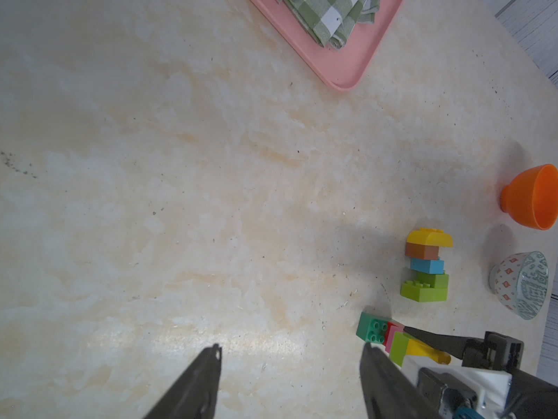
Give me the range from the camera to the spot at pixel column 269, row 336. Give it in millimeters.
267
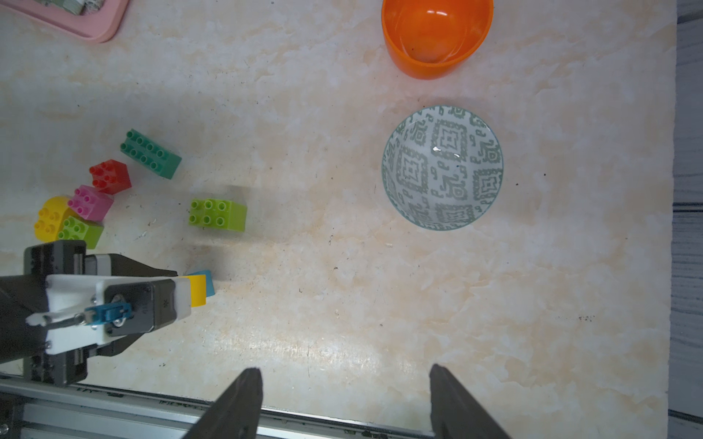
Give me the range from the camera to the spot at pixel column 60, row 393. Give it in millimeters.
323
